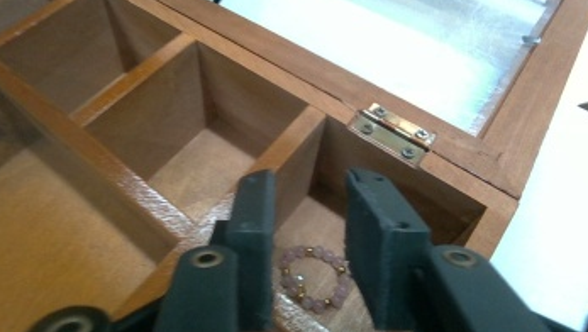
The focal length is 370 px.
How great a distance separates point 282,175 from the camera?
122 mm

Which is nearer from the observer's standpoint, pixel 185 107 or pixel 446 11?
pixel 185 107

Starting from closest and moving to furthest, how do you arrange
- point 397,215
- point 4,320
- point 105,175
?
point 397,215 → point 105,175 → point 4,320

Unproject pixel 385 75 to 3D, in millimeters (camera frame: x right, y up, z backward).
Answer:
(50, 50, -207)

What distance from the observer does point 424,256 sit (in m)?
0.073

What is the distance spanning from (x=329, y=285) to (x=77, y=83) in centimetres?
15.7

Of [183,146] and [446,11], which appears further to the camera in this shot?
[446,11]

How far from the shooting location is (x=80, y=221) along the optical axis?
0.156m

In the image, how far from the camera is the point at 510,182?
0.379ft

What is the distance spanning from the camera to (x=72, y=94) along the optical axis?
182 mm

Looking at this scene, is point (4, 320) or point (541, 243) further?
point (541, 243)

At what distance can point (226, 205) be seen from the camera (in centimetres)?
9.3

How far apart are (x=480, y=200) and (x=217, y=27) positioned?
11.7cm

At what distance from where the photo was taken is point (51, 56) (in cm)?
16.4

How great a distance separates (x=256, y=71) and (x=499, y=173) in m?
0.088

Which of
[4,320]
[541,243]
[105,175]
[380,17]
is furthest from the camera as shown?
[380,17]

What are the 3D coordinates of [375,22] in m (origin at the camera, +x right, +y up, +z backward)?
(0.049, 0.087, -0.230)

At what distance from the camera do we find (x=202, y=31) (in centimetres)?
14.8

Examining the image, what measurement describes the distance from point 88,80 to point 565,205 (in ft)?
0.773

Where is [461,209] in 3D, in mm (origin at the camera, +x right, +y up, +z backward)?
(52, -14, -117)

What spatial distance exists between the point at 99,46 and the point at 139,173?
0.073 metres

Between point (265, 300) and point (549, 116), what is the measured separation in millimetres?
132

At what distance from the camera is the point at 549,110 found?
0.475 ft
